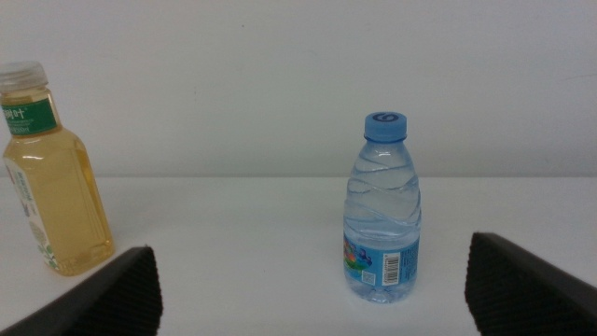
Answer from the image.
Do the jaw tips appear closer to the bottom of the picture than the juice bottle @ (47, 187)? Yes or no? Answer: Yes
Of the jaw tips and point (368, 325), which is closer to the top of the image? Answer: The jaw tips
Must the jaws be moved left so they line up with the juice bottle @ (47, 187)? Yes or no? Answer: Yes
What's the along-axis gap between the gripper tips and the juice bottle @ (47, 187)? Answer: 0.259 m
